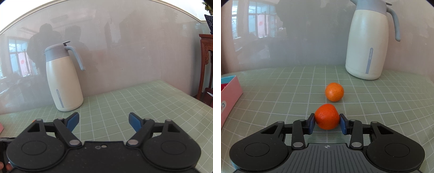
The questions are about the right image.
Range to the spot at (338, 7) (m)? Round it. Tell me briefly. About 0.26 m from the camera.
Which is at a greater distance from the camera, the green checked tablecloth at (274, 101) or the deep orange tangerine at (327, 116)? Answer in a sentence. The green checked tablecloth is more distant.
is the spot at (369, 47) closer than 0.1 m to the camera
Write 1 for yes and 0 for no. 0
How far does the camera sit from the spot at (397, 121) (m)? Round it. Tell me briefly. 0.16 m from the camera.
distance camera the spot at (366, 97)
(in m) Round it. Answer in a sentence. That's 0.23 m.
